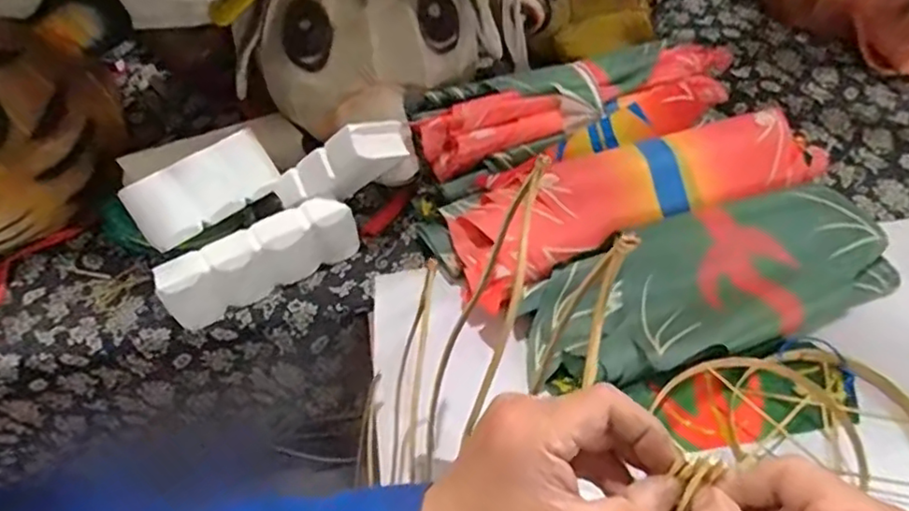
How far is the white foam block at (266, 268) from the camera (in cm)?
89.7
